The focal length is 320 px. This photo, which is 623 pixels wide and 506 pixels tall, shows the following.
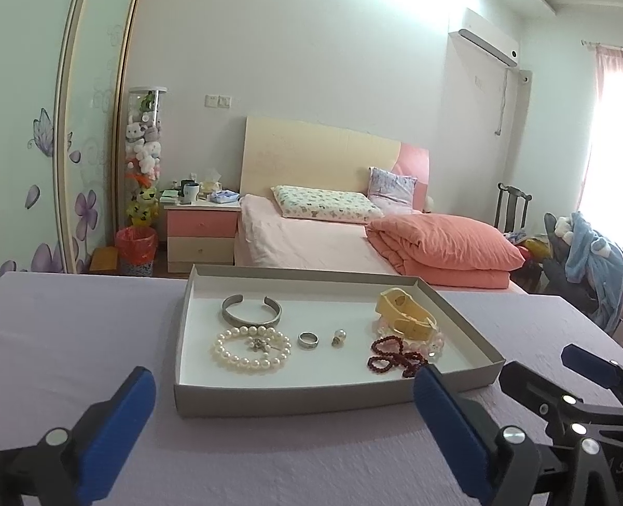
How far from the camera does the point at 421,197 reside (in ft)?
8.27

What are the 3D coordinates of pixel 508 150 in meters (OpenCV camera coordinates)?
(2.083, -1.121, 2.770)

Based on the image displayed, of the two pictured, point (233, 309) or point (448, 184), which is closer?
point (233, 309)

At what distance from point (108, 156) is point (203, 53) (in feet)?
3.06

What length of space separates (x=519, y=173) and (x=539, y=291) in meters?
1.24

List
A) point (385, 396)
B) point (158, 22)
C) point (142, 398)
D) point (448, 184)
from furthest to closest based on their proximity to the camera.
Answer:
point (448, 184)
point (158, 22)
point (385, 396)
point (142, 398)

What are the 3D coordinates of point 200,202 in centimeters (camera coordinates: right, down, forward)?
(-67.5, -32.0, 186.3)

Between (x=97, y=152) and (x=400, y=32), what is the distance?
2.37 metres

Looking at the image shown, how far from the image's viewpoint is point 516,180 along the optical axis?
2.73 metres

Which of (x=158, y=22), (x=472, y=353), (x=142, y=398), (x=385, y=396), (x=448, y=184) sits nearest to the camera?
(x=142, y=398)

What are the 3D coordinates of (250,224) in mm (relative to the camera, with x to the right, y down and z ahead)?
(-326, -158, 1701)

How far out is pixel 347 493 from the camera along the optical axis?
169mm

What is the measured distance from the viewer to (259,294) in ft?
1.29

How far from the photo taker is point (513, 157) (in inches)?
108.09

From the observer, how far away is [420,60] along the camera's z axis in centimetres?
219.7

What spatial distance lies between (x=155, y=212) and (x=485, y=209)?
9.851 ft

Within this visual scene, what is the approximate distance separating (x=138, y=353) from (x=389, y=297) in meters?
0.29

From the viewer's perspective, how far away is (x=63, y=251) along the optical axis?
1.14m

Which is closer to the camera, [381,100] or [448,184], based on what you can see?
[381,100]

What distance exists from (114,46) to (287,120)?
1.28 meters

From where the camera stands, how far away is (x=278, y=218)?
5.893ft

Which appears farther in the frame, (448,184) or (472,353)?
(448,184)

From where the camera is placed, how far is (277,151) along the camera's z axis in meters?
2.10
